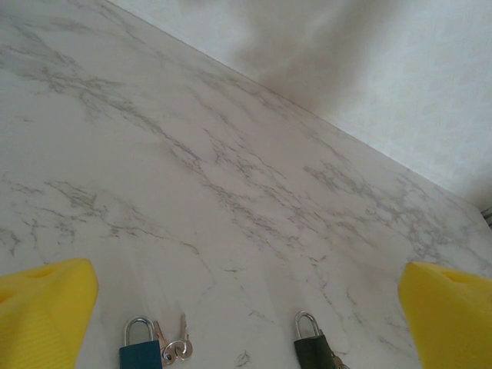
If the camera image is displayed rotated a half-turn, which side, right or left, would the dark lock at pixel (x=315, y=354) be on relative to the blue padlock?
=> Left
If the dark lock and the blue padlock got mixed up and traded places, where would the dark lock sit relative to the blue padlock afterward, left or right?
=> Left
